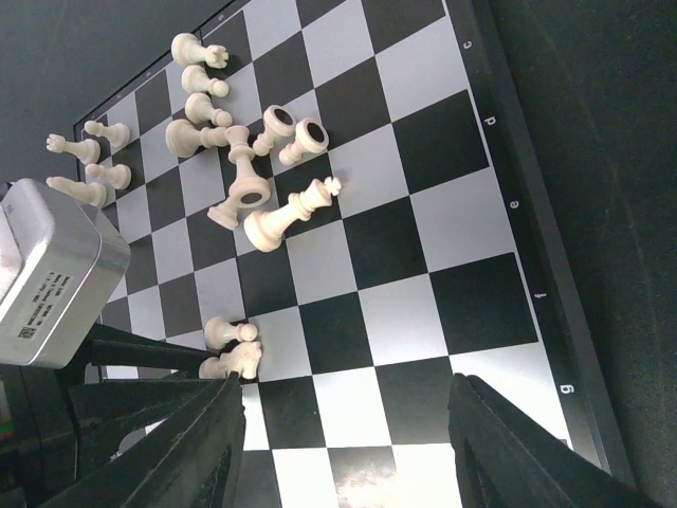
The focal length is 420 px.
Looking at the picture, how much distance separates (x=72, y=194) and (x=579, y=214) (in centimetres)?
27.8

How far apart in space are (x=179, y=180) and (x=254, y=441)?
0.146 meters

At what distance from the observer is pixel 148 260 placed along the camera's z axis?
24.6 centimetres

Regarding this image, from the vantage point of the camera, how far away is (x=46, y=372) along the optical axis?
137 mm

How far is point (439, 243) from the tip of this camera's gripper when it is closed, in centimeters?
8.1

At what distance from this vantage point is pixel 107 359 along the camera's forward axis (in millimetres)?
169

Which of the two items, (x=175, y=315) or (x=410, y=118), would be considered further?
(x=175, y=315)

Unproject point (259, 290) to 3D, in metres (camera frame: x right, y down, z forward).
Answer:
(-0.036, 0.017, 0.201)

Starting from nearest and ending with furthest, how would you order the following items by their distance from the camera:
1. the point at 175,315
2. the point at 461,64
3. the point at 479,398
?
the point at 479,398, the point at 461,64, the point at 175,315

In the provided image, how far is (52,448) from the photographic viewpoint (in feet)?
0.386

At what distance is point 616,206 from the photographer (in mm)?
140

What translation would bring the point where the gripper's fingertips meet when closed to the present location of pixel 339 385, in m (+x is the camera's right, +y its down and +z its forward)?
(-0.001, 0.022, 0.081)

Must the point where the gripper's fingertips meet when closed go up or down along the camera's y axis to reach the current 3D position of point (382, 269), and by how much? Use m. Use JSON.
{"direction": "up", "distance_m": 0.028}

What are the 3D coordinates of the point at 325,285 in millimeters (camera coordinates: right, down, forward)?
(-4, 13, 182)

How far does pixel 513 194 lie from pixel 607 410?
76 millimetres

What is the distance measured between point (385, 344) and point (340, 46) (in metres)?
0.131

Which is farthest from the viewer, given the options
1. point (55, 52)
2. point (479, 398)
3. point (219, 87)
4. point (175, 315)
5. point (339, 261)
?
point (55, 52)

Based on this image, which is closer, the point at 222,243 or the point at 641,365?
the point at 641,365

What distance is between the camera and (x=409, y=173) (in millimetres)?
164

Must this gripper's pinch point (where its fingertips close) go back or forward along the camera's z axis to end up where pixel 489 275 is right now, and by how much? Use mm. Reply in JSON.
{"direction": "forward", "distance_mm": 51}

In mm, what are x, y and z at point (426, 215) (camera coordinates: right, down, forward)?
(36, -15, 160)

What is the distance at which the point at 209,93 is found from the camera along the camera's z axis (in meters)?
0.216

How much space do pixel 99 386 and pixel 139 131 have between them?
6.81 inches

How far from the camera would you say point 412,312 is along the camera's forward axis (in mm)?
161

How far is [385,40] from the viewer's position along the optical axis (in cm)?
17.2

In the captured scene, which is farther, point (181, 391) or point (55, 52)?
point (55, 52)
